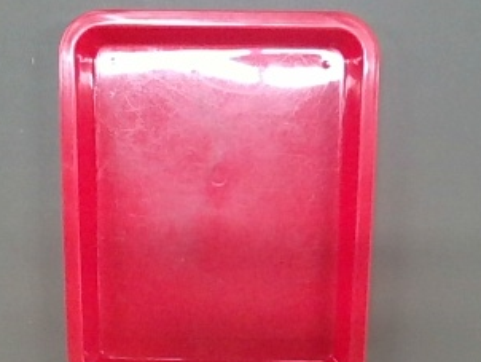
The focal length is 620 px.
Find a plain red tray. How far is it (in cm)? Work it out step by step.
Pixel: (218, 129)
Edge pixels: (64, 204), (371, 204)
Size in pixels = 371 - 64 = 307 px
Real size ≈ 26.4 cm
Depth = focal length × real size / size in pixels = 620 × 26.4 / 307 = 53.3 cm
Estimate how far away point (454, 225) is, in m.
0.555
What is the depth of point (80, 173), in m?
0.527
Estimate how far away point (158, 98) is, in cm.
54.2
